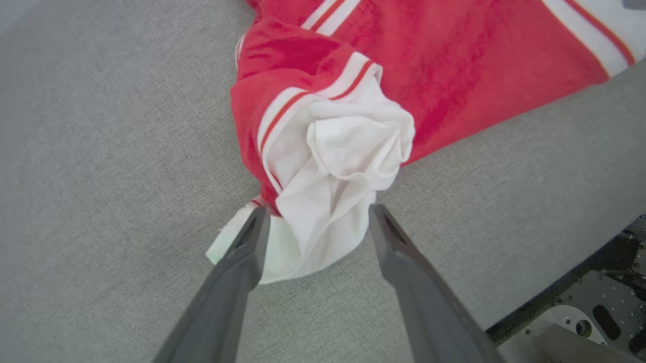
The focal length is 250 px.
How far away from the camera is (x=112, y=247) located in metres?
0.18

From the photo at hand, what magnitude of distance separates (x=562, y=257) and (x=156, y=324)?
29.4 cm

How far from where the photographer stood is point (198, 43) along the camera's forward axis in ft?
0.62

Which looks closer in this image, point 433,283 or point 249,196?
point 433,283

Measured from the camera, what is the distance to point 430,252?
17.1cm

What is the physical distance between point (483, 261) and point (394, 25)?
0.559 ft

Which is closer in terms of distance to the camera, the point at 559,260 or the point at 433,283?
the point at 433,283

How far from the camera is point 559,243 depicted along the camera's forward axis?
0.17m

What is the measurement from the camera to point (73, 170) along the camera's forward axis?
191 mm

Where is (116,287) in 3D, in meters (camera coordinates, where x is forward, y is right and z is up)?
(0.177, -0.154, -0.085)

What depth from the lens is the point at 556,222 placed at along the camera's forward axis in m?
0.17

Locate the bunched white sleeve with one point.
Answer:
[342, 151]

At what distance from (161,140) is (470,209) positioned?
0.751 ft

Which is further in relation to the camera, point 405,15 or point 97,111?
point 97,111

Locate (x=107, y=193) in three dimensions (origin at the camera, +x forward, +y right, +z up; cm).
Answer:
(18.4, -16.6, -1.6)

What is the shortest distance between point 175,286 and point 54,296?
109mm

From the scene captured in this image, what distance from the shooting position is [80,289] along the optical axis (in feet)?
0.59

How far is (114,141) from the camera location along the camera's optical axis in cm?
18.8
